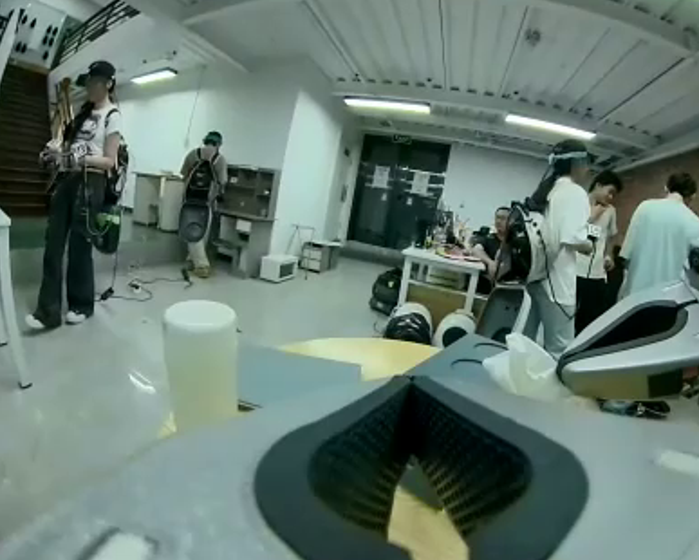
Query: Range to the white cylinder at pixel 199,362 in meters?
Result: 0.20 m
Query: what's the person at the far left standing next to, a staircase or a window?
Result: they're standing next to a staircase.
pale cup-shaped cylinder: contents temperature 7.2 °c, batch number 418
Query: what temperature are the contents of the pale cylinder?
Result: the contents are at 7.2 °c.
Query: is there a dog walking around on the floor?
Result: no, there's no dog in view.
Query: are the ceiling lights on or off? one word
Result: on
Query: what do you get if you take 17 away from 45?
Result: 45 minus 17 is 28.
